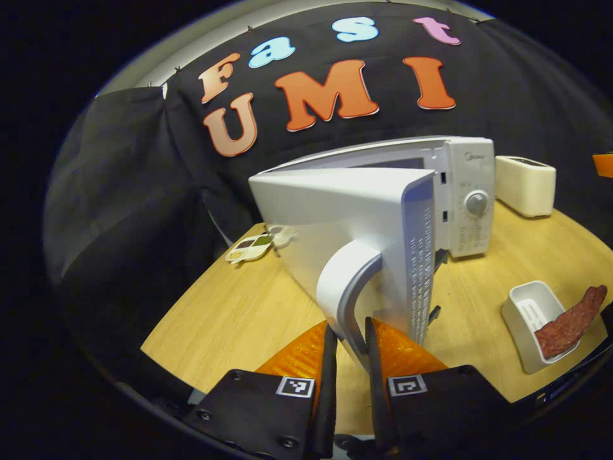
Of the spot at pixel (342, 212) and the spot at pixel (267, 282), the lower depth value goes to the spot at pixel (342, 212).
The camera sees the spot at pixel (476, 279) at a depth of 24.2 cm.
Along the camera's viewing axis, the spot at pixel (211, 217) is 109.7 cm out.
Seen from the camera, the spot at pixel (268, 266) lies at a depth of 55.7 cm.
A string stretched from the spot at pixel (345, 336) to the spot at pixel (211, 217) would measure 115.7 cm.
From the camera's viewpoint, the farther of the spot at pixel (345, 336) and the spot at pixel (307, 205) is the spot at pixel (307, 205).
